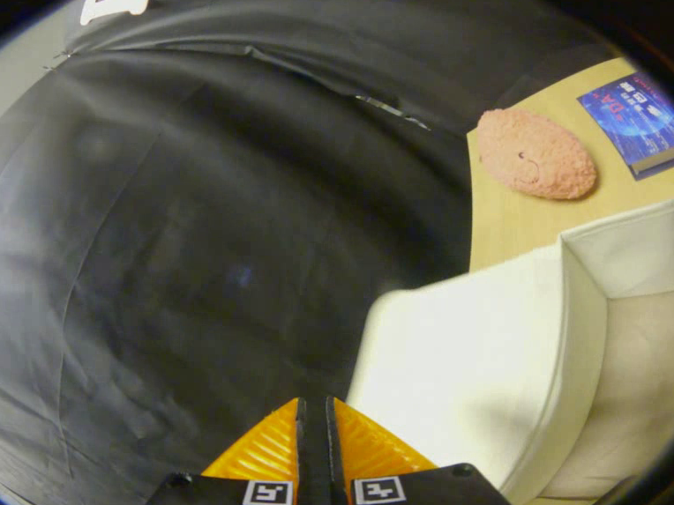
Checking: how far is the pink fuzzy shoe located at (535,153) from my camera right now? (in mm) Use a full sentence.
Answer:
From the viewpoint of this photo, the pink fuzzy shoe located at (535,153) is 264 millimeters away.
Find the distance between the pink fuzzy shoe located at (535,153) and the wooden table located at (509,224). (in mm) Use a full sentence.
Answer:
From the pink fuzzy shoe located at (535,153) to the wooden table located at (509,224) it is 159 millimeters.
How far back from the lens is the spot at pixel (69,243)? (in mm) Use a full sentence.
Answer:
From the lens, the spot at pixel (69,243) is about 347 millimeters away.
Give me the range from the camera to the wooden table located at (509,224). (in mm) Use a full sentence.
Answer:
The distance from the camera to the wooden table located at (509,224) is 395 millimeters.
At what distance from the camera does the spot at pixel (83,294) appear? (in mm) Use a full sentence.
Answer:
The z-distance from the camera to the spot at pixel (83,294) is 338 millimeters.
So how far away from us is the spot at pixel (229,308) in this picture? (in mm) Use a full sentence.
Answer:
Measured from the camera, the spot at pixel (229,308) is 417 millimeters away.
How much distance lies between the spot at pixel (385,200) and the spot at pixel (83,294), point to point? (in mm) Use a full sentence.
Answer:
In the real scene, the spot at pixel (385,200) and the spot at pixel (83,294) are separated by 593 millimeters, point to point.
